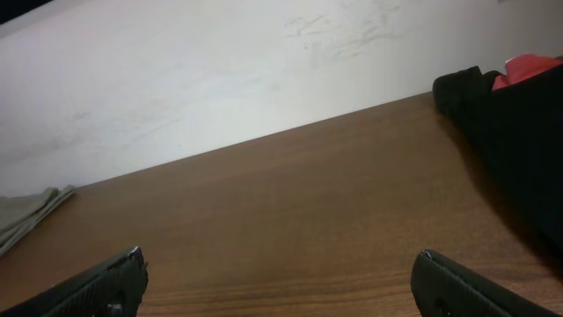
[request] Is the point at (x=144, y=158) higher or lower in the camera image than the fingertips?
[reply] higher
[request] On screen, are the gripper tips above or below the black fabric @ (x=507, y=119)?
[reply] below
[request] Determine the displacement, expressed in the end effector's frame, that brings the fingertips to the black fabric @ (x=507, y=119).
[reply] 29.8 cm right, 3.8 cm down, 28.9 cm forward
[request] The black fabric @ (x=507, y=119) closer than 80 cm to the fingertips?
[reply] yep
